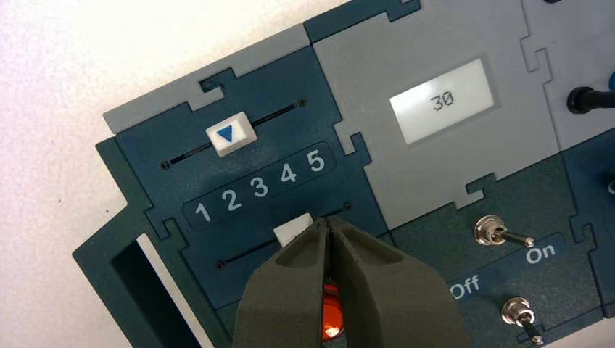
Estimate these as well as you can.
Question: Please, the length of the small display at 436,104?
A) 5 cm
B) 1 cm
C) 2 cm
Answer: A) 5 cm

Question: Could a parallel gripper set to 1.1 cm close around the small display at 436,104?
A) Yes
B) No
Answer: B) No

